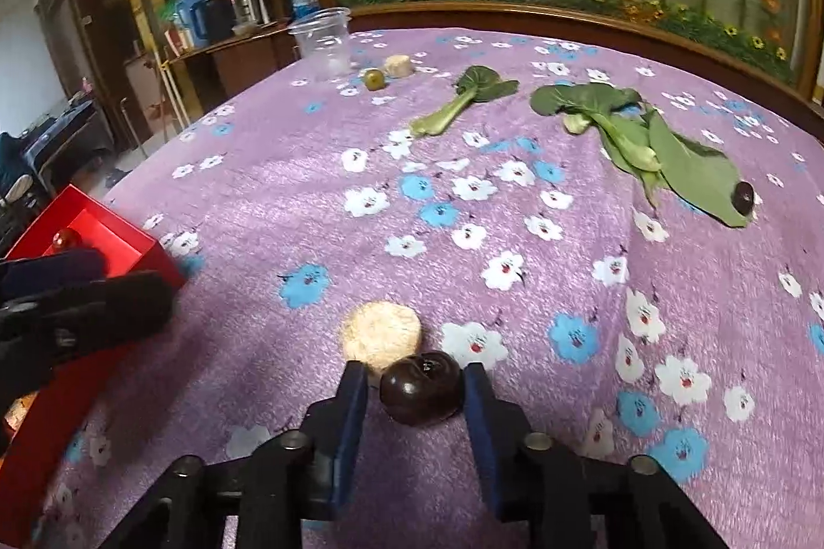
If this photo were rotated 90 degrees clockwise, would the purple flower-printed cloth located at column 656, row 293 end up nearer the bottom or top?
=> bottom
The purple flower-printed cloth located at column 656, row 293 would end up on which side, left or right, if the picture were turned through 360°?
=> right
